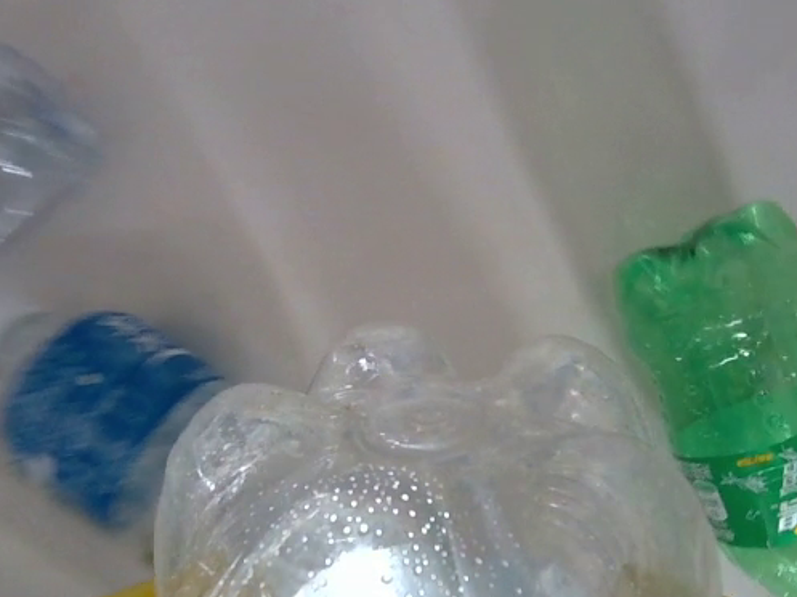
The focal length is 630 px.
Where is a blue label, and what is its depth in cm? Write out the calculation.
Pixel: (105, 384)
Edge pixels: (48, 485), (154, 329)
Size in the image = √((154 − 48)² + (485 − 329)²) = 189 px
Physical size ≈ 6.0 cm
Depth = focal length × physical size ÷ size in the image = 630 × 6.0 ÷ 189 = 20.0 cm
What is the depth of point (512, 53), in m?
0.24
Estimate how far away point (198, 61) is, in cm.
24.7
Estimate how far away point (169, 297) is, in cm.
25.2
